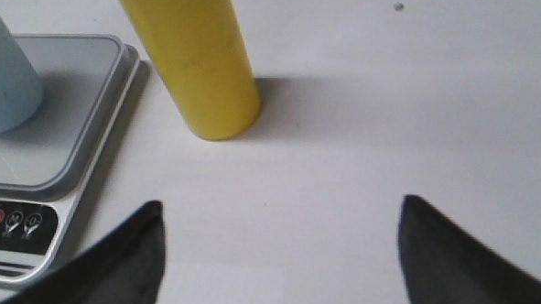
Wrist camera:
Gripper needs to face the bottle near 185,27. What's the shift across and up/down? left 5.6 cm, up 2.7 cm
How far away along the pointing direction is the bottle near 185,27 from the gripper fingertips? around 14.4 cm
